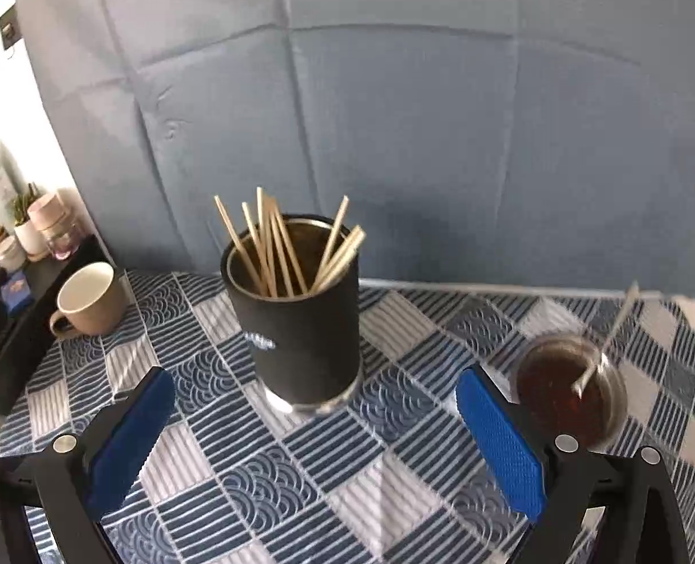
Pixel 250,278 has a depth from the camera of 29 cm.
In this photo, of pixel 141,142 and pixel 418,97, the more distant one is pixel 141,142.
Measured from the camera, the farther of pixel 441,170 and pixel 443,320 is pixel 443,320.
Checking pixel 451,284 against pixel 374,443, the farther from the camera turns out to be pixel 451,284.
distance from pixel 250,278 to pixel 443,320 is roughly 24 cm
